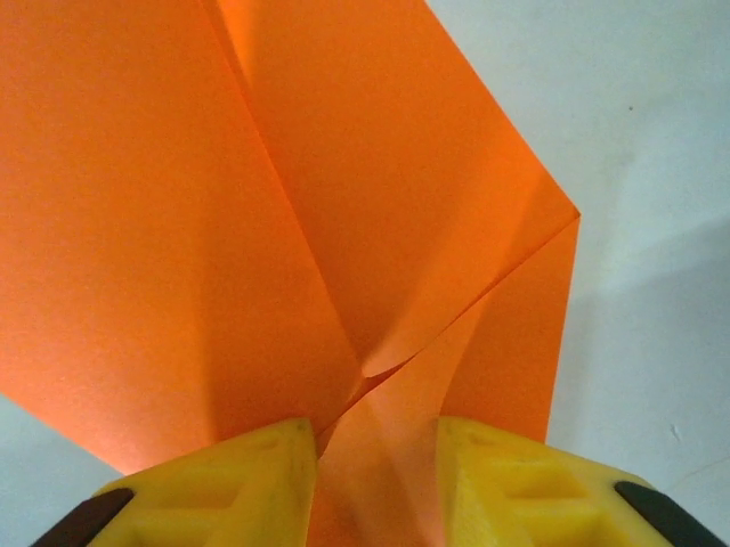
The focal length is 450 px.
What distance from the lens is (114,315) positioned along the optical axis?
81 mm

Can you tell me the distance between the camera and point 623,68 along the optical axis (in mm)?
95

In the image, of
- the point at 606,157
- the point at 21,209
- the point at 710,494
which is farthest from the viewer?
the point at 710,494

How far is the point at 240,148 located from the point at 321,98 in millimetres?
17

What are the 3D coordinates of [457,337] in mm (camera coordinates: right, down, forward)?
(19, 14, 94)

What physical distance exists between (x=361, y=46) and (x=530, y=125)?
3.8cm

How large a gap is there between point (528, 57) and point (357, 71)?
0.118ft

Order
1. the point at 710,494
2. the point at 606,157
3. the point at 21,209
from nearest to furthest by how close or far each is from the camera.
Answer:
the point at 21,209 < the point at 606,157 < the point at 710,494

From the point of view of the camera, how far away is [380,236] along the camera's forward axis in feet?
0.288

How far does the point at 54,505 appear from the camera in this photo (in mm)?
85

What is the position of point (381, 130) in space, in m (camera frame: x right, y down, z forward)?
(0.003, -0.027, 0.085)

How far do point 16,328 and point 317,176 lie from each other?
0.059 metres

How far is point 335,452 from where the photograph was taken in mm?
94

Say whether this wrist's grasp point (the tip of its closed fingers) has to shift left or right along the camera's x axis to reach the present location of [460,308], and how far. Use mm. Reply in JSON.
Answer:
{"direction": "right", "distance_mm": 18}

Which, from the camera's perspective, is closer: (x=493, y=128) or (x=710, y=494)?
(x=493, y=128)

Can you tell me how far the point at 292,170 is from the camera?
0.083m

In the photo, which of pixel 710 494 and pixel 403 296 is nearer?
pixel 403 296

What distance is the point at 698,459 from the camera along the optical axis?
0.118m

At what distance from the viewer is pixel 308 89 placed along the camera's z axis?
81 millimetres

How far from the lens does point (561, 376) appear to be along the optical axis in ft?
0.342

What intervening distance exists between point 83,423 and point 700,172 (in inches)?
5.56

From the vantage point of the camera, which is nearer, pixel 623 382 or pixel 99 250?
pixel 99 250

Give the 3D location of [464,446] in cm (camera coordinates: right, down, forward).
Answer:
(1.7, 2.9, 7.5)

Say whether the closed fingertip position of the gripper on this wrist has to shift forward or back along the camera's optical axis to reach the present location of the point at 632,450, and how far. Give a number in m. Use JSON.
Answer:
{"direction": "forward", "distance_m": 0.019}

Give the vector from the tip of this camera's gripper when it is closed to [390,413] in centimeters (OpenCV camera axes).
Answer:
(0.4, -0.5, 0.1)

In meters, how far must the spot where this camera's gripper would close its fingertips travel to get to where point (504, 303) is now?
0.040

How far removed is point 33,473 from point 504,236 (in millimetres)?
102
